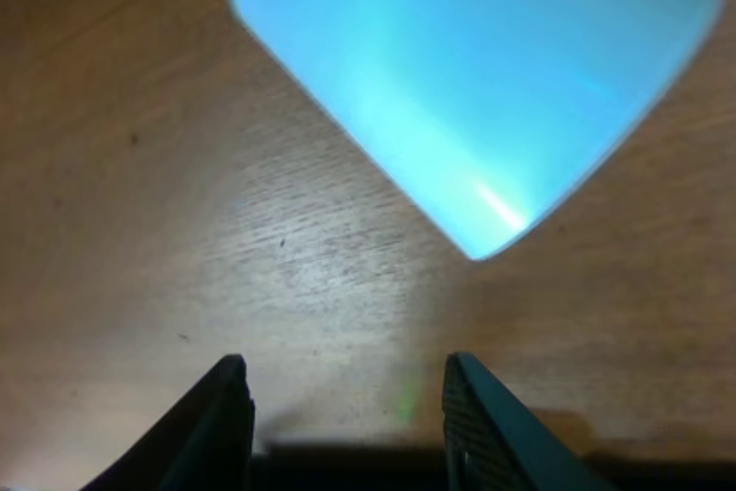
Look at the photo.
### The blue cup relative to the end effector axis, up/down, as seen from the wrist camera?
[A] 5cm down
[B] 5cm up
B

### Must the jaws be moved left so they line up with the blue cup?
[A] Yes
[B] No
B

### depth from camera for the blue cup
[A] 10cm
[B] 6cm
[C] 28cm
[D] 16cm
A

